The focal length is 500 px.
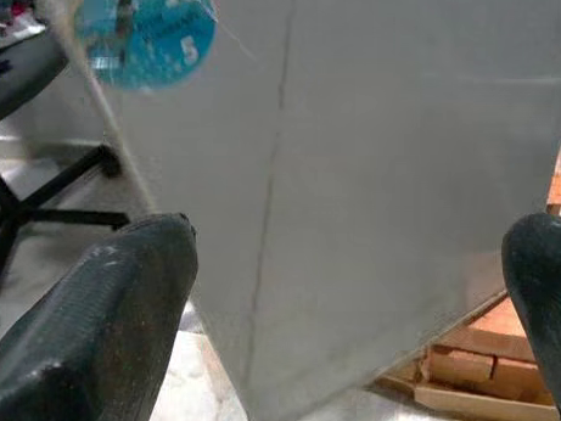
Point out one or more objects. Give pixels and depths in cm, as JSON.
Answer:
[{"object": "office chair", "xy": [6, 83], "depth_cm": 97.9}]

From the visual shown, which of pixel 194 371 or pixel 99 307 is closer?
pixel 99 307

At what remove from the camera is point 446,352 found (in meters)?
0.746

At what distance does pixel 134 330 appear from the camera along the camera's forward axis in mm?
71

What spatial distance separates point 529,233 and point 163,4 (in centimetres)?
21.5

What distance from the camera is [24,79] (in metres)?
1.001

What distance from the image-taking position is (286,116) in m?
0.315

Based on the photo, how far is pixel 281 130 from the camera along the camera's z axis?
317 mm

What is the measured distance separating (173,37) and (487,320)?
2.039ft

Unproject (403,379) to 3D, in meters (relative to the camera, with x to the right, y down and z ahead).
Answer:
(0.210, 0.288, 0.831)

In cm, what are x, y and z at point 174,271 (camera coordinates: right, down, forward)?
(-1.9, 1.1, 9.0)

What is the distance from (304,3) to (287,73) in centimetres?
4.1

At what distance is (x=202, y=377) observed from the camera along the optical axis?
938mm

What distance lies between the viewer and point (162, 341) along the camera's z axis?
3.31 inches

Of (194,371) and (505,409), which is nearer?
(505,409)

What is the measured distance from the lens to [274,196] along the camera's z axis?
33.9cm

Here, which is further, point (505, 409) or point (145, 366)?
point (505, 409)
